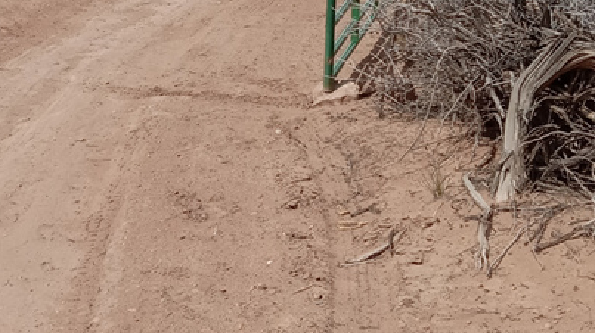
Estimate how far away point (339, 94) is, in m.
7.312
